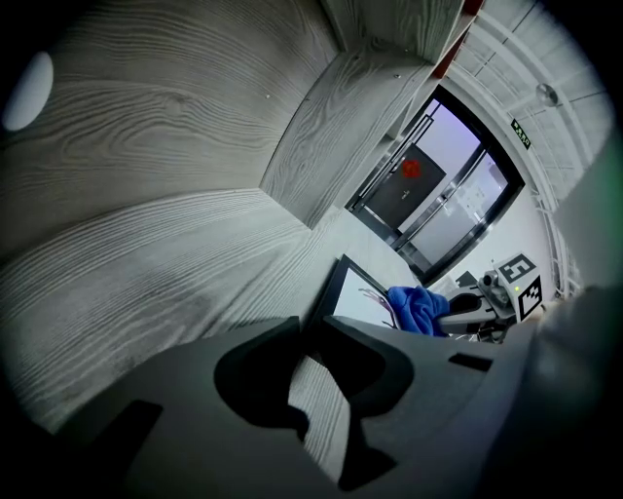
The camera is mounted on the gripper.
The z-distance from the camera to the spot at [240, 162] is 0.182 m.
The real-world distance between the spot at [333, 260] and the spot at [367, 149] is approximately 0.167 m.
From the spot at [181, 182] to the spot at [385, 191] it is 2.806 m.
